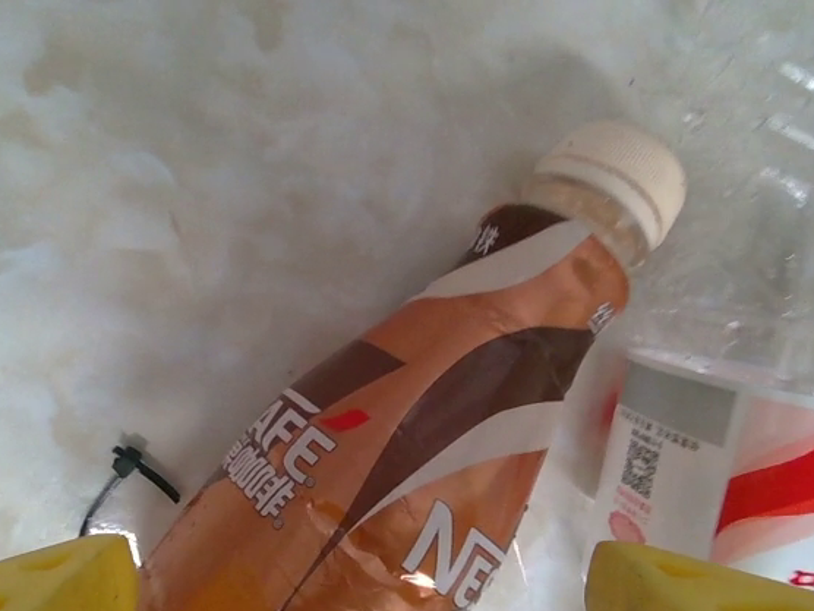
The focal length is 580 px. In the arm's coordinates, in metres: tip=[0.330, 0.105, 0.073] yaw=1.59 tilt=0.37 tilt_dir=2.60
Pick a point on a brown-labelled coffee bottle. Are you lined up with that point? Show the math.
Brown-labelled coffee bottle: pixel (382, 484)
Where the gripper would land: (361, 564)
Error right in the image ~ 0.004 m
Error up in the image ~ 0.012 m
Image right, in the arm's axes = (cos(yaw), sin(yaw)) = (cos(1.59), sin(1.59)) = (-0.019, 1.000)
Image up, in the arm's axes = (-sin(yaw), cos(yaw)) = (-1.000, -0.019)
Move = error right * image right + error up * image up = 0.004 * (-0.019, 1.000) + 0.012 * (-1.000, -0.019) = (-0.012, 0.004) m
New position = tip + move = (0.330, 0.105) + (-0.012, 0.004) = (0.318, 0.109) m
Distance to move = sqrt((-0.012)**2 + 0.004**2) = 0.013 m
Lined up (within 0.02 m)? 0.013 < 0.02, so yes
